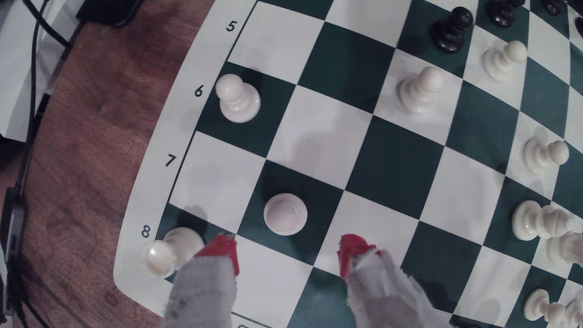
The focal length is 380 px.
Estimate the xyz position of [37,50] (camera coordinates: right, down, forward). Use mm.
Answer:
(-196, -89, 184)

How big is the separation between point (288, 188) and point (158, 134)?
68 mm

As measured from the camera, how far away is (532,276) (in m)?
0.156

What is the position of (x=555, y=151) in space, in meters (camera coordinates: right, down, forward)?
(0.114, -0.009, 0.134)

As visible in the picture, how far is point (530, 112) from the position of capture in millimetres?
162

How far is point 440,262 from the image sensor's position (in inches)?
6.24

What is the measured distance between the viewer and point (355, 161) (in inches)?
6.41

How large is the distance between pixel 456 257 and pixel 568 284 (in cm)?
8.8

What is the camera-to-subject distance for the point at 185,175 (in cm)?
16.5

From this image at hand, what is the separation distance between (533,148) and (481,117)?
33 mm

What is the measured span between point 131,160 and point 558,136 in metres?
0.226

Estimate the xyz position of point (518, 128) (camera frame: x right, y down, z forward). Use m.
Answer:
(0.108, -0.022, 0.162)

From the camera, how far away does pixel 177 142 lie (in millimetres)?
166

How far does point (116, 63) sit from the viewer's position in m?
0.172

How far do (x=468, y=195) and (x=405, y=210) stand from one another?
0.032m

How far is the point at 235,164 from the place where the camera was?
0.539ft

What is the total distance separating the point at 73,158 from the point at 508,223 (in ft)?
0.756

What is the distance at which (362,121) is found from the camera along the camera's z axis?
0.164 metres
